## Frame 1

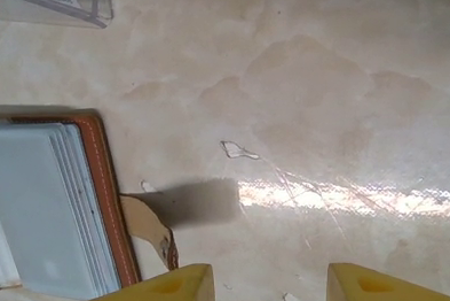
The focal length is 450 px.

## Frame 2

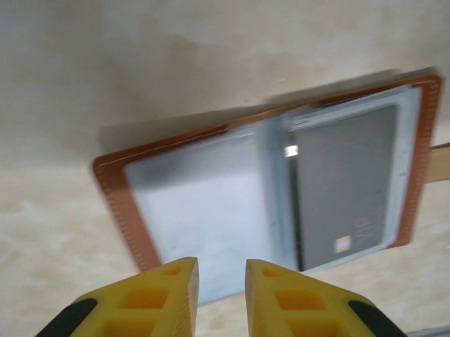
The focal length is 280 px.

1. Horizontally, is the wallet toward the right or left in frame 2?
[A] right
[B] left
A
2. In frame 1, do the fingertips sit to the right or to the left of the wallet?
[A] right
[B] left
A
